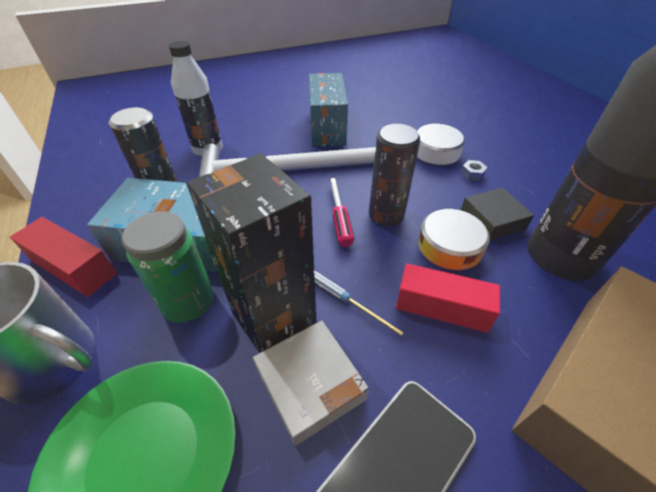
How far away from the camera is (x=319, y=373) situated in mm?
343

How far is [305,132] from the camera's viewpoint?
69.8cm

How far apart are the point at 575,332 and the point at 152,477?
42.0 centimetres

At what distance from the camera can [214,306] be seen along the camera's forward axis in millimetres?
427

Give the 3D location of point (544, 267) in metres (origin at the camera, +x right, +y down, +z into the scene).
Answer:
(0.277, 0.028, 0.462)

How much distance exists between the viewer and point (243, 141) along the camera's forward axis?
0.676 metres

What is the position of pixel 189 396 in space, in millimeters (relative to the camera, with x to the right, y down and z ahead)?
(-133, 144, 346)

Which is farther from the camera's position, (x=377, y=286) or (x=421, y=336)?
(x=377, y=286)

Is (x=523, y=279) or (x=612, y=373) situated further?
(x=523, y=279)

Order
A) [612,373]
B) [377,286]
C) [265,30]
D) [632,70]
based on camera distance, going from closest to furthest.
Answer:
1. [612,373]
2. [632,70]
3. [377,286]
4. [265,30]

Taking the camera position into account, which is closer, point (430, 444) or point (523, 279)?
point (430, 444)

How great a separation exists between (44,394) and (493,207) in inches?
22.14

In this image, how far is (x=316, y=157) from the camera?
1.961 feet

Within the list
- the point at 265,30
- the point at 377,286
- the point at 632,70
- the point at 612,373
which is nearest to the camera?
the point at 612,373

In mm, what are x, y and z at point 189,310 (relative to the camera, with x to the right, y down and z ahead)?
(-150, 70, 394)

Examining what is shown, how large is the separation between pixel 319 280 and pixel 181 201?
0.661 ft

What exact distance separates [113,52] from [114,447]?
2.958ft

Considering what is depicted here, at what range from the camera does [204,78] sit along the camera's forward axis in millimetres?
571

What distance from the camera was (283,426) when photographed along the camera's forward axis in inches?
13.24

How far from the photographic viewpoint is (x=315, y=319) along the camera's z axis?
1.297ft

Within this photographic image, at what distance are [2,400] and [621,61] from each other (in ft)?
3.707

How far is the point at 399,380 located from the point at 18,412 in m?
0.369

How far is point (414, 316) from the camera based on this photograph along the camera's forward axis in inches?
16.44
